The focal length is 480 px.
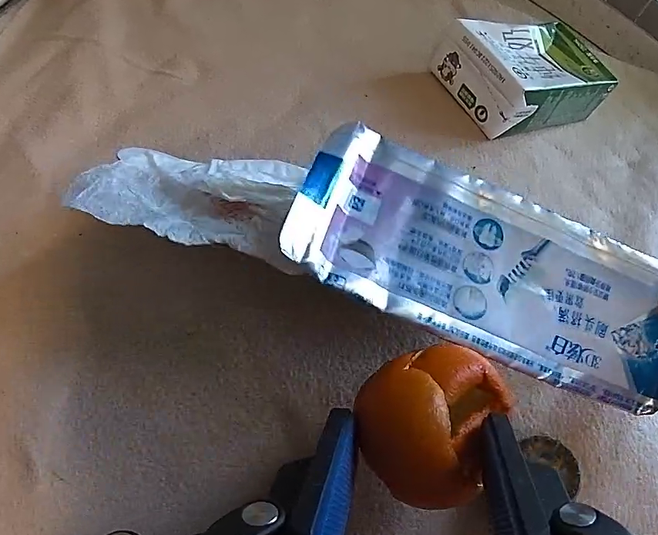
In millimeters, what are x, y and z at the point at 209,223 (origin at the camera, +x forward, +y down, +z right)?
(150, -14, -39)

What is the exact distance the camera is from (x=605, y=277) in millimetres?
137

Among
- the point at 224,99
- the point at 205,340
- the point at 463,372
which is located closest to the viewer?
the point at 463,372

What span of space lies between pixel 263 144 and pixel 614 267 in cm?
15.5

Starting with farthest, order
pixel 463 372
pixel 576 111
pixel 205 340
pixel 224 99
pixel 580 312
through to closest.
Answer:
pixel 576 111
pixel 224 99
pixel 205 340
pixel 580 312
pixel 463 372

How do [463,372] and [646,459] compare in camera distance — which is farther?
[646,459]

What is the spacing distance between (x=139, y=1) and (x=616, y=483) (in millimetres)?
358

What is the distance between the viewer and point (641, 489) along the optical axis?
142 millimetres

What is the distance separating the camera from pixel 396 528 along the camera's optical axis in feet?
0.444

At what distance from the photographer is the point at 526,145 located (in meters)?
0.252

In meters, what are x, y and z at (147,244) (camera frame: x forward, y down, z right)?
(0.172, -0.009, -0.069)

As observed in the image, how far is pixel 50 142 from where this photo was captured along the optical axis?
0.187 meters

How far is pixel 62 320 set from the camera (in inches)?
5.90

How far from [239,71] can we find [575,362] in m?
0.210

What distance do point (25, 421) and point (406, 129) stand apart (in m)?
0.214

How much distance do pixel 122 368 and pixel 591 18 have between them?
0.500m

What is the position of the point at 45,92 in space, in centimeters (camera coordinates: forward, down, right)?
(20.1, -9.0, -14.9)

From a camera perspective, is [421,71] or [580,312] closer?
[580,312]

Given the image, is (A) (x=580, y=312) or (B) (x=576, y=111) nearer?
(A) (x=580, y=312)

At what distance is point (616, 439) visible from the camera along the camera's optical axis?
0.155 m

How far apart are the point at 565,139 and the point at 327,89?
0.150 meters

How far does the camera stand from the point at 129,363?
148 mm

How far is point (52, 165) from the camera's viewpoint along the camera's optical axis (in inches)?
7.12
